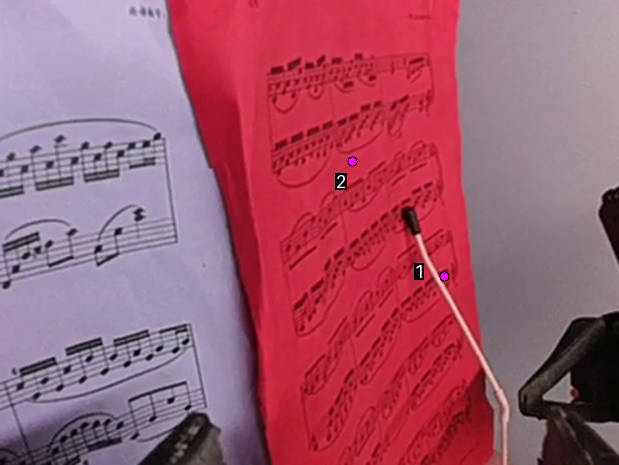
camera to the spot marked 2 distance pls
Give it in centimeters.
20 cm.
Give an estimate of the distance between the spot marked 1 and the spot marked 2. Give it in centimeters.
10 cm.
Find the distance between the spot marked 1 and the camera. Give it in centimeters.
28 cm.
